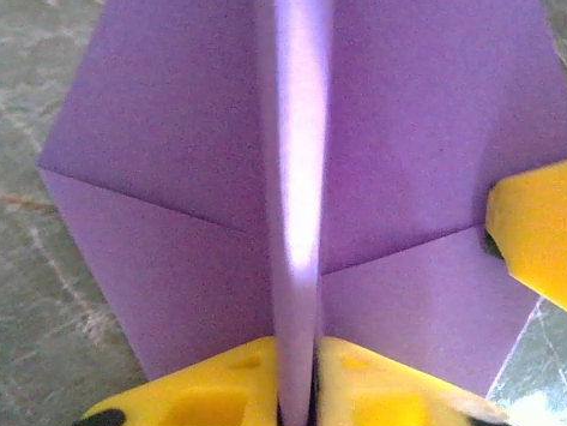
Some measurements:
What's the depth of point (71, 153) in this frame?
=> 3.1 inches
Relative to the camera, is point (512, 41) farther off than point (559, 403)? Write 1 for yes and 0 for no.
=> 0
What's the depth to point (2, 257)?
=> 3.1 inches
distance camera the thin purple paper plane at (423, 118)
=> 3.7 inches
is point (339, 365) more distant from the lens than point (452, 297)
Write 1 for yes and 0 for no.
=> 0
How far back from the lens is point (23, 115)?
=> 3.0 inches
